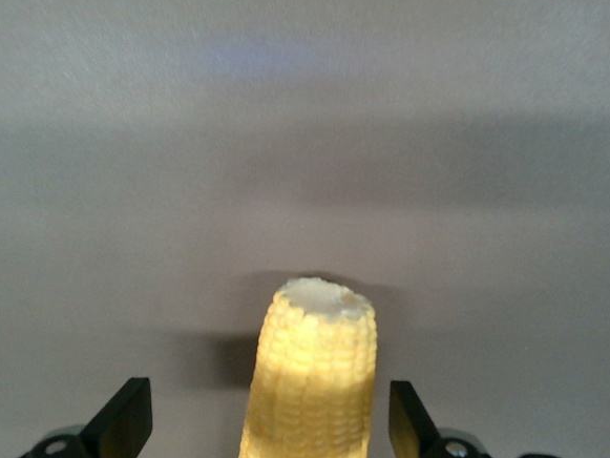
The corn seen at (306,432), relative to the gripper: left side or right side? -> Right
